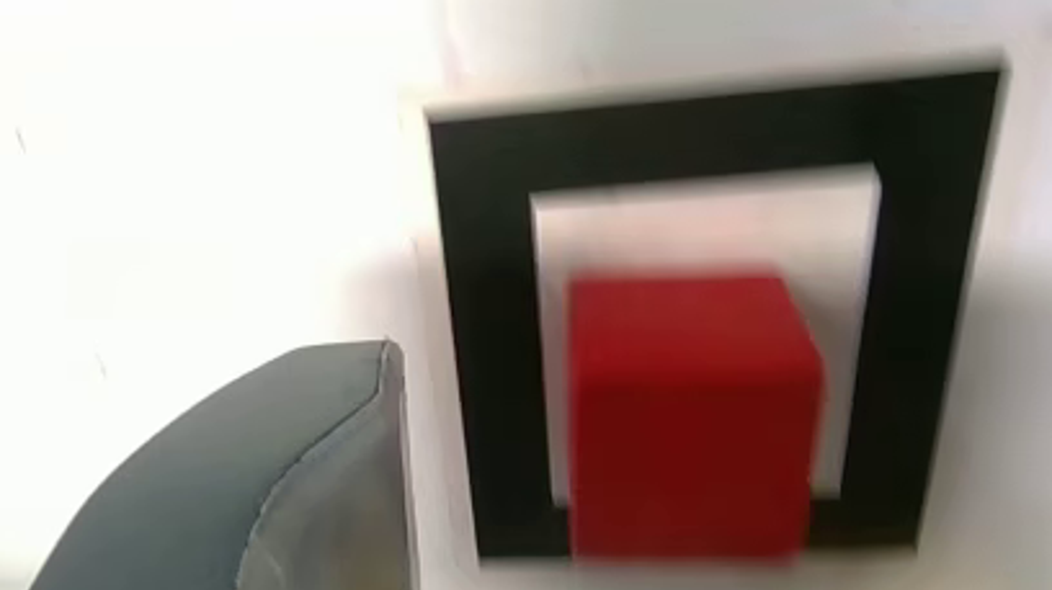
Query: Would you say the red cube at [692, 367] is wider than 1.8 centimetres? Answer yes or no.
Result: yes
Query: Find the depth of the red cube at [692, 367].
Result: Its depth is about 16.4 centimetres.
